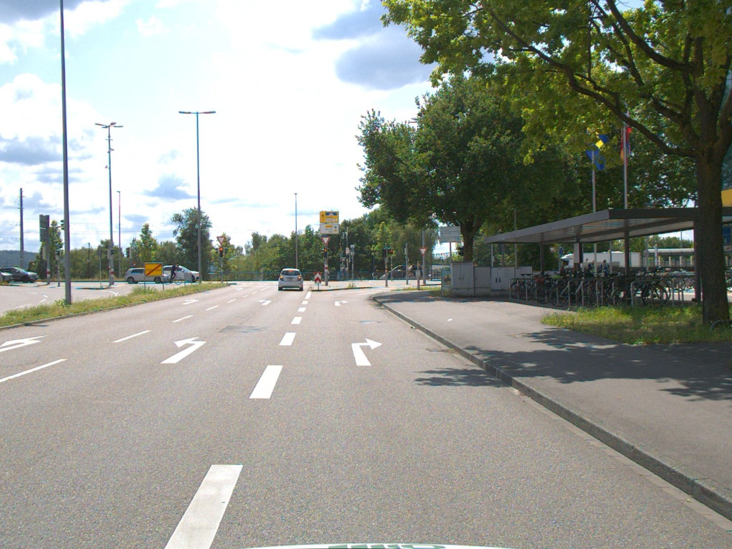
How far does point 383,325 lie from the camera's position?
2036 cm

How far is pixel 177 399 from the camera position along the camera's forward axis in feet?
28.2

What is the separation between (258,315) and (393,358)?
1225 centimetres

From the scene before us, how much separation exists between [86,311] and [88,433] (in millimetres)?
18974

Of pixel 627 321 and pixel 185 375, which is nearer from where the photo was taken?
pixel 185 375

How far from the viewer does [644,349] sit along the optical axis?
12490 millimetres

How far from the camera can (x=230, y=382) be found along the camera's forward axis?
10.1 m

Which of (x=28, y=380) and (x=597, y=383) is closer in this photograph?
(x=597, y=383)

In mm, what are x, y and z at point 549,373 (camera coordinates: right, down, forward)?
(2602, 1336, 10581)

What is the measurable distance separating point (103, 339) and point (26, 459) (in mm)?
10455

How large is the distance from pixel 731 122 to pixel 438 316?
10.2 meters

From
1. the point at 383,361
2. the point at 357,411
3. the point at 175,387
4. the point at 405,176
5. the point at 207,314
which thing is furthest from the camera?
the point at 405,176

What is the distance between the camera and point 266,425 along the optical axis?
283 inches

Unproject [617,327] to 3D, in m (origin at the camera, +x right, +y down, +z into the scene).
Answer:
(5.31, 1.08, 15.78)

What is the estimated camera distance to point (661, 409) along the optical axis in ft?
25.3

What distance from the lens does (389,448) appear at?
6.51 meters

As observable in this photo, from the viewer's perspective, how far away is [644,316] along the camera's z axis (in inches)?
701

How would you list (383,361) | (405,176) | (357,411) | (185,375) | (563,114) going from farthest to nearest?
1. (405,176)
2. (563,114)
3. (383,361)
4. (185,375)
5. (357,411)

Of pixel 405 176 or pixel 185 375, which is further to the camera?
pixel 405 176

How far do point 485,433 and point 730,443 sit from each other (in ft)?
6.90

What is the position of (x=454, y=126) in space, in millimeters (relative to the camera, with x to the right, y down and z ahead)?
(4218, -6679, 35153)

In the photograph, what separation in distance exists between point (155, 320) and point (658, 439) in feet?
59.6

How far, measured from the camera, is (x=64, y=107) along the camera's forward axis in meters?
25.5
